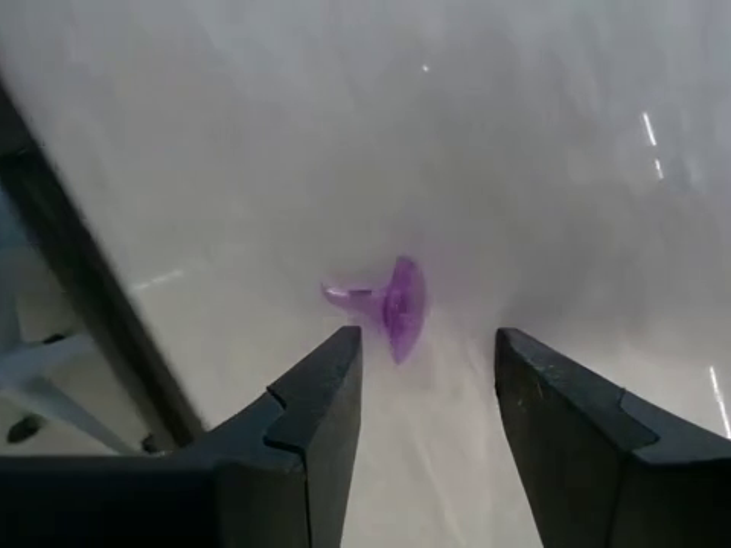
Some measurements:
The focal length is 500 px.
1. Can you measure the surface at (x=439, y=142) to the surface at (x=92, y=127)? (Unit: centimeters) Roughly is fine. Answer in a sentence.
The distance separating the surface at (x=439, y=142) and the surface at (x=92, y=127) is roughly 8 cm.
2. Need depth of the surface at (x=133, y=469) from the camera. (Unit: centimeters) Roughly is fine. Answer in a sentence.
The distance between the camera and the surface at (x=133, y=469) comes out to 4 cm.
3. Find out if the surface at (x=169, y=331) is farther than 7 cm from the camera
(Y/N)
Y.
